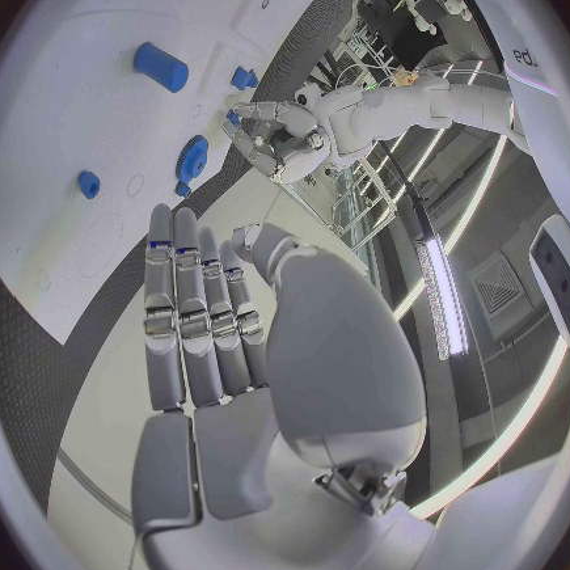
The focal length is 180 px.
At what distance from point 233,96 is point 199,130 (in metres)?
0.08

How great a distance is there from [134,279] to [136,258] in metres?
0.04

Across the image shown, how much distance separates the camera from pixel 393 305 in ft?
6.68

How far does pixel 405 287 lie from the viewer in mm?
1991

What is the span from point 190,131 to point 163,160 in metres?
0.05

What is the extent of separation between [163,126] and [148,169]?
44 millimetres

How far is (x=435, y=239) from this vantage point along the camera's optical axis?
523 millimetres

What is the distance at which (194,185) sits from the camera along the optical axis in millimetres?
304

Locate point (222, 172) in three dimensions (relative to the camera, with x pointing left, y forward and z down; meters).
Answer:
(0.175, 0.435, -0.251)

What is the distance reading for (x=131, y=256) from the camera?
8.52 inches

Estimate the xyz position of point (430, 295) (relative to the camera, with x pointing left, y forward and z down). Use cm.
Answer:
(-53.6, 52.2, 3.4)

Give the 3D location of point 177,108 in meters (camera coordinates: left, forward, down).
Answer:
(0.114, 0.130, -0.150)

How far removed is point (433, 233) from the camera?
1.755ft

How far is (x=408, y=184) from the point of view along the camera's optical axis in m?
0.60

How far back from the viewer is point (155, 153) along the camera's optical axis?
144 mm

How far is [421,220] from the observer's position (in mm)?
579
